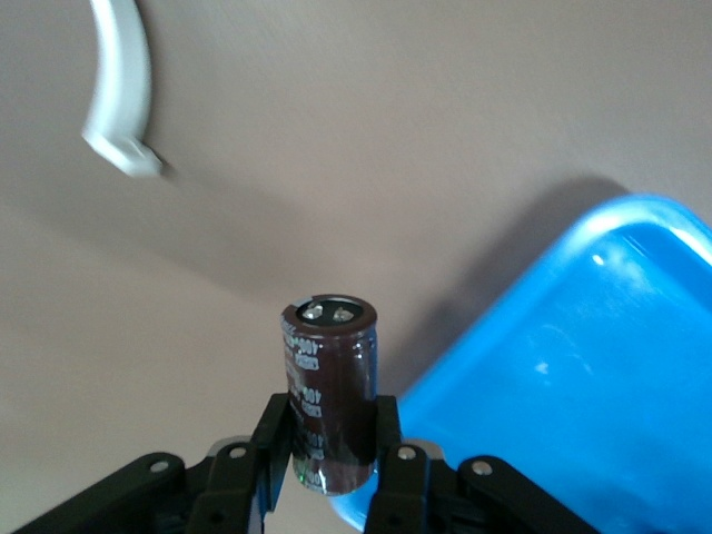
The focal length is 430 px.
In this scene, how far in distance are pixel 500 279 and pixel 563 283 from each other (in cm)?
3.5

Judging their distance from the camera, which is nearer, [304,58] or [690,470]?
[304,58]

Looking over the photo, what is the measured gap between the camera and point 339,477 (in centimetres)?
14.1

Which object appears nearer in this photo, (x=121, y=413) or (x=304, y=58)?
(x=304, y=58)

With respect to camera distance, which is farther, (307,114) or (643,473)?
(643,473)

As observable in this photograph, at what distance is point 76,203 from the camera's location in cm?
25.1

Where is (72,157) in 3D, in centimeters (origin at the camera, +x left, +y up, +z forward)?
(16.3, 6.5, 24.3)

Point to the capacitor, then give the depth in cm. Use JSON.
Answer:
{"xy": [329, 401], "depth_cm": 13.2}

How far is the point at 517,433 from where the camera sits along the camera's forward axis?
0.279 metres

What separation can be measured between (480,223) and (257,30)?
15.2 centimetres

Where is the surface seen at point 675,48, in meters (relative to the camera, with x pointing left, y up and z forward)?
(-0.151, 0.107, 0.204)

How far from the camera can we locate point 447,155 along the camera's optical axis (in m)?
0.227

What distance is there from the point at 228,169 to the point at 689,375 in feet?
0.974

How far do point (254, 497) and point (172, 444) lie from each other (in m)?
0.250

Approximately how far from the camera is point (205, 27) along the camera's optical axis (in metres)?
0.216

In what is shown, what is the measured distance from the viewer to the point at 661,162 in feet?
0.725

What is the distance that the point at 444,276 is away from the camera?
249 mm

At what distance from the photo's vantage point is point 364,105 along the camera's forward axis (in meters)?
0.223
